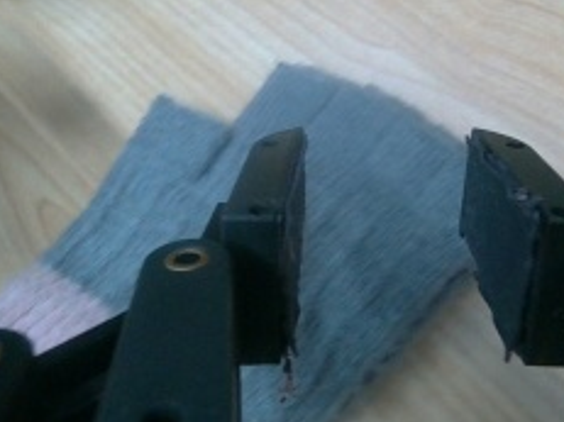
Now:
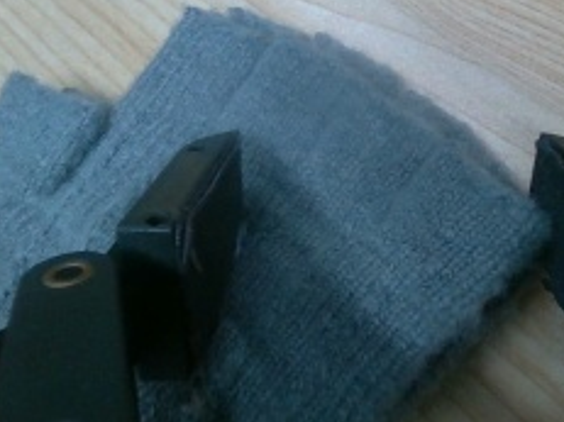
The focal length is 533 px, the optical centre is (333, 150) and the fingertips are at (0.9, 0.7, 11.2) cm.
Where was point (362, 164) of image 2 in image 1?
[407, 162]
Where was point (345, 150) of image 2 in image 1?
[395, 153]
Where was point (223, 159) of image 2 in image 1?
[297, 153]
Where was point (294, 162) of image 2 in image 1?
[360, 159]
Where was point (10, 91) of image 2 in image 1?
[158, 108]
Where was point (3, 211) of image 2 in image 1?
[166, 189]
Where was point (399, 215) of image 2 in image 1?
[425, 197]
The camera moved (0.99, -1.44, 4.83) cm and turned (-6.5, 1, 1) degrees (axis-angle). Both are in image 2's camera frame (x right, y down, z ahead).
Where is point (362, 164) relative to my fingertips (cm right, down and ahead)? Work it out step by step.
Same point in image 1: (407, 162)
Lens distortion: small
With the camera's turn undone = (407, 162) rotated by (6.5, -1, -1) degrees = (397, 100)
Parallax in y = 100 - 164 = -64 px
Pixels from centre = 100 - 150 = -50 px
Depth = (focal length * move down - pixels from centre * move ahead) / parallax = (533 * (-1.44) - (-50) * 4.83) / (-64) = (-767.52 - (-241.5)) / (-64) = -526.02 / (-64) = 8.2 cm
Right of the camera = (x - centre x) * depth / focal length = (362 - 333) * 8.2 / 533 = 0.4 cm
Down from the camera = (y - centre y) * depth / focal length = (164 - 150) * 8.2 / 533 = 0.2 cm
Offset = (right, down, depth) - fingertips = (0.4, 0.2, 8.2) - (0.9, 0.7, 11.2) = (-0.5, -0.5, -3.0) cm
Between the fingers? maybe
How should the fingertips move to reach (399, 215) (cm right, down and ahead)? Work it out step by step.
Same point in image 1: (425, 197)
Lens distortion: small
With the camera's turn undone = (425, 197) rotated by (6.5, -1, -1) degrees = (415, 135)
Parallax in y = 135 - 215 = -80 px
Pixels from centre = 135 - 150 = -15 px
Depth = (focal length * move down - pixels from centre * move ahead) / parallax = (533 * (-1.44) - (-15) * 4.83) / (-80) = (-767.52 - (-72.45)) / (-80) = -695.07 / (-80) = 8.7 cm
Right of the camera = (x - centre x) * depth / focal length = (399 - 333) * 8.7 / 533 = 1.1 cm
Down from the camera = (y - centre y) * depth / focal length = (215 - 150) * 8.7 / 533 = 1.1 cm
Offset = (right, down, depth) - fingertips = (1.1, 1.1, 8.7) - (0.9, 0.7, 11.2) = (0.2, 0.4, -2.5) cm
Between the fingers? maybe
